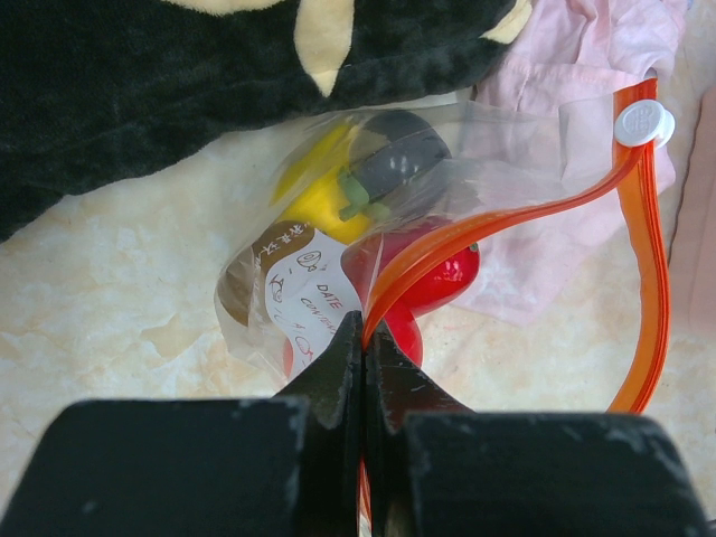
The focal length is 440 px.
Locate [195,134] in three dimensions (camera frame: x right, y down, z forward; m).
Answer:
(-0.107, -0.085, 0.276)

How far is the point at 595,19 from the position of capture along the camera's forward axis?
12.75 inches

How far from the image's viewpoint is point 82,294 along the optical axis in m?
0.312

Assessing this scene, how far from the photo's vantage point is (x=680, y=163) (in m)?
0.424

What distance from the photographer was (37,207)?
10.23 inches

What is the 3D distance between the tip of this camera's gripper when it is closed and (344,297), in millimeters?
23

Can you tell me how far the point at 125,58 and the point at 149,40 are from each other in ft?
0.048

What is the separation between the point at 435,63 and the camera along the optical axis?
308 mm

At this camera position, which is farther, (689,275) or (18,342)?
(689,275)

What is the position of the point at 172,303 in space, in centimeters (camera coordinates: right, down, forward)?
(-14.2, 2.6, 32.4)

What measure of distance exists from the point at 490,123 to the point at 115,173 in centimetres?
27.3

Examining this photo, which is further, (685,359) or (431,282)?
(685,359)

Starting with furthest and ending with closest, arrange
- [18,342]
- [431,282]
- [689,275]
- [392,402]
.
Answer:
[689,275], [18,342], [431,282], [392,402]

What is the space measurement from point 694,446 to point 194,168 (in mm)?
522

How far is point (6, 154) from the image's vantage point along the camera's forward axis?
0.728 ft

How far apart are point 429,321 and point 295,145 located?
17.8 cm

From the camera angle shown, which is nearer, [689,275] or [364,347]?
[364,347]

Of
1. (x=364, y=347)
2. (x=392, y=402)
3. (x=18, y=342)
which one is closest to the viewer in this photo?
(x=392, y=402)

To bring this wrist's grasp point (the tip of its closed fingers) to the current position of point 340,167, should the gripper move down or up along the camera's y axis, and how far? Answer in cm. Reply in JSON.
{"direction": "up", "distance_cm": 7.9}

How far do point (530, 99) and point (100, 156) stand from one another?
29.6cm

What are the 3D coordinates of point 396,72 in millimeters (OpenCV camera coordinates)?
(22, -135, 299)

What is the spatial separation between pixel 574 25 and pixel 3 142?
380 mm

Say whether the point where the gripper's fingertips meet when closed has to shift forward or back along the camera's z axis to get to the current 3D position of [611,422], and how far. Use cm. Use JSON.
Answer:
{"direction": "back", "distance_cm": 11.6}

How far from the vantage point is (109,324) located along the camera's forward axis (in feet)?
1.033

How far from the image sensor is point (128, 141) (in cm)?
25.5

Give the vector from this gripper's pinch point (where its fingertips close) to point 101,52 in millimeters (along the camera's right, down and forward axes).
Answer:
(-122, -120, 50)

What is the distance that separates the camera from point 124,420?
0.034m
